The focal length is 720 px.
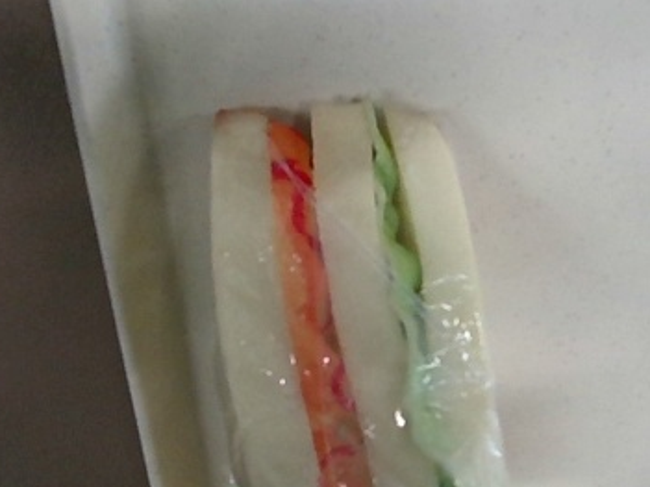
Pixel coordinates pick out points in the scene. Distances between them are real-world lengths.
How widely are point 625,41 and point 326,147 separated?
68 mm

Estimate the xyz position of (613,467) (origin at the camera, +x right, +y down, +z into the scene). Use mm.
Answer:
(82, 64, 192)

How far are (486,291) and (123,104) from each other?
0.091m

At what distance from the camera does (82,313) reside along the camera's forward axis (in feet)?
0.595

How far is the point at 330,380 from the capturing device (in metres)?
0.128

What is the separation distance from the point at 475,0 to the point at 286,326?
0.253 ft

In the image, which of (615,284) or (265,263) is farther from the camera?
(615,284)

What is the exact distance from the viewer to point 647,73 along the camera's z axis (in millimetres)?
152

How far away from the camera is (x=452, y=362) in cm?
13.0

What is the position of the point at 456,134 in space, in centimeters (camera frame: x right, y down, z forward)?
(2.9, -2.4, 15.9)

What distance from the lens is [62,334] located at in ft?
0.602

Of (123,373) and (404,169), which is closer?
(404,169)

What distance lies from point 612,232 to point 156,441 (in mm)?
124

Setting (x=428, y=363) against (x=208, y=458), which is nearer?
(x=428, y=363)

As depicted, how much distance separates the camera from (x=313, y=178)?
5.72 inches

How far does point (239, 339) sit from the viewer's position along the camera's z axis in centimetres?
13.1

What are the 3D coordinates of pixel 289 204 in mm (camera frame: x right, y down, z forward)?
(-6, -7, 143)

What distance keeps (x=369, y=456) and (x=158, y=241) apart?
0.248ft

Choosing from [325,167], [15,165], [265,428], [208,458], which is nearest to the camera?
[265,428]

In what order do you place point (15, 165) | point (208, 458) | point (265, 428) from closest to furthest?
point (265, 428) < point (15, 165) < point (208, 458)

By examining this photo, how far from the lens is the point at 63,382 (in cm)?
18.9

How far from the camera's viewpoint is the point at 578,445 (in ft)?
0.620

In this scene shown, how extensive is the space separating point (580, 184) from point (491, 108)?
28mm
